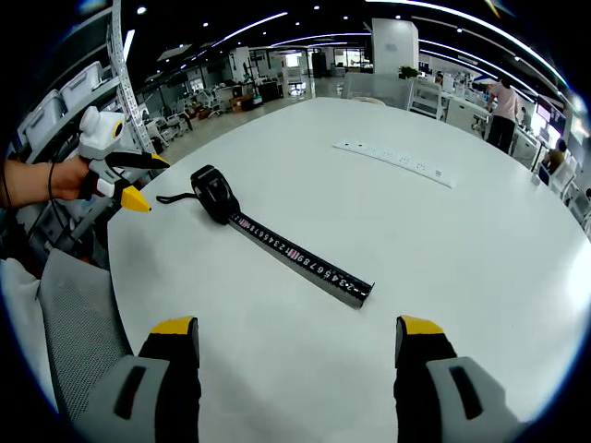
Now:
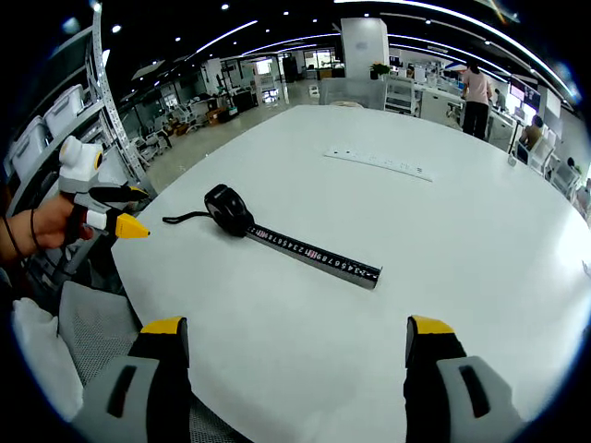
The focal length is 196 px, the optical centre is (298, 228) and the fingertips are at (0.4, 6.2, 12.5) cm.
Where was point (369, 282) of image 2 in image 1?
[355, 300]
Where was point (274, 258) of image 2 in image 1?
[252, 253]
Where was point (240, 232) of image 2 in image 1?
[223, 218]
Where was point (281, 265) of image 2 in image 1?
[257, 261]
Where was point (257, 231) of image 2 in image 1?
[240, 219]
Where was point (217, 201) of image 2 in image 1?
[200, 182]
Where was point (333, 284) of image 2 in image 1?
[314, 293]
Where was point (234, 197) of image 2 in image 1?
[217, 179]
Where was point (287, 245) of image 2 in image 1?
[268, 240]
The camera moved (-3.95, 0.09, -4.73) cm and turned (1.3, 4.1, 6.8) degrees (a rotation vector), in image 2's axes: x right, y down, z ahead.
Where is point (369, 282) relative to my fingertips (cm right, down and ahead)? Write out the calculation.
Same point in image 1: (355, 300)
Lens distortion: too large to triangulate
Depth ~ 24.2 cm
Right of the camera ~ 9.4 cm
Down from the camera ~ 7.2 cm
Offset = (right, down, depth) - fingertips = (9.4, 7.2, 24.2) - (0.4, 6.2, 12.5) = (9.0, 1.0, 11.7) cm
Between the fingers? no
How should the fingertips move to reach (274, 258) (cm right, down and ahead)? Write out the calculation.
Same point in image 1: (252, 253)
Lens distortion: small
With the camera's turn undone = (252, 253) rotated by (-1.3, -4.1, -6.8) degrees = (240, 264)
Shift in x = 240 - 274 = -34 px
Pixels from centre = 240 - 298 = -58 px
Depth = (focal length * move right - pixels from centre * move ahead) / shift = (196 * (-3.95) - (-58) * (-4.73)) / (-34) = (-774.2 - 274.34) / (-34) = -1048.54 / (-34) = 30.8 cm
Right of the camera = (x - centre x) * depth / focal length = (274 - 298) * 30.8 / 196 = -3.8 cm
Down from the camera = (y - centre y) * depth / focal length = (258 - 228) * 30.8 / 196 = 4.7 cm
Offset = (right, down, depth) - fingertips = (-3.8, 4.7, 30.8) - (0.4, 6.2, 12.5) = (-4.2, -1.5, 18.3) cm
Between the fingers? no
